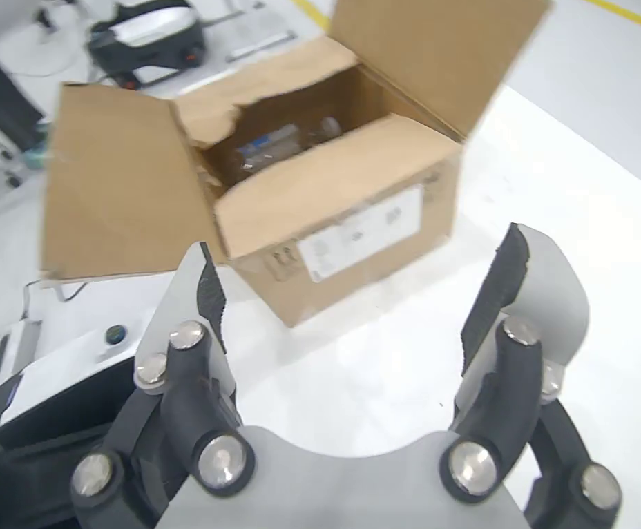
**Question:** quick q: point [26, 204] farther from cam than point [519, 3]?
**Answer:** yes

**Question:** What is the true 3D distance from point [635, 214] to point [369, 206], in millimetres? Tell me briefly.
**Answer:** The distance is about 367 mm.

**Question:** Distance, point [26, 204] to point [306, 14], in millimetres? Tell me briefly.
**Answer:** approx 1956 mm

